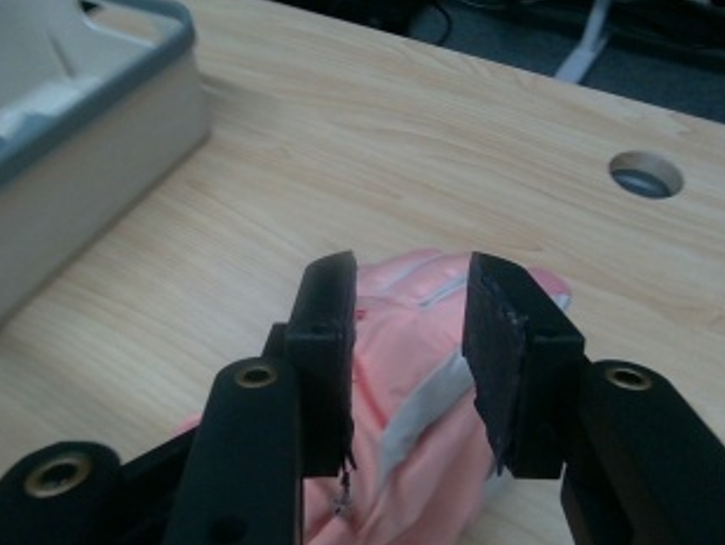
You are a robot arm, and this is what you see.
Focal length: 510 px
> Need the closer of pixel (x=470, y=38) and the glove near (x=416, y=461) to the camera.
the glove near (x=416, y=461)
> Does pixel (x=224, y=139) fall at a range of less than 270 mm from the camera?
no
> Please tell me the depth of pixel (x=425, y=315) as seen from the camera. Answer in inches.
7.6 in
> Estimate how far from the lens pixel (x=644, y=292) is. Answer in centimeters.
29.5 cm
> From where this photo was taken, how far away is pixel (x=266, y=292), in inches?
11.9 in
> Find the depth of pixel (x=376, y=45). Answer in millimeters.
465 mm
